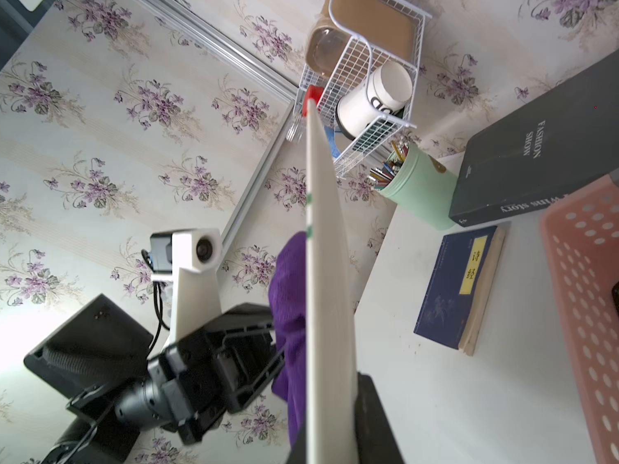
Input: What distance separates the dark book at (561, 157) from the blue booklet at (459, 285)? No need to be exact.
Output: The distance is about 0.21 meters.
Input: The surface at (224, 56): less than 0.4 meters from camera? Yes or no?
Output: No.
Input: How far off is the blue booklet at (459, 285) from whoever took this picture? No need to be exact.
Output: The blue booklet at (459, 285) sits about 0.43 meters away.
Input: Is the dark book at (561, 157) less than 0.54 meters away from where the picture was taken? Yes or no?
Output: Yes.
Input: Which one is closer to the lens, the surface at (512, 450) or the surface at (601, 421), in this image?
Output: the surface at (601, 421)
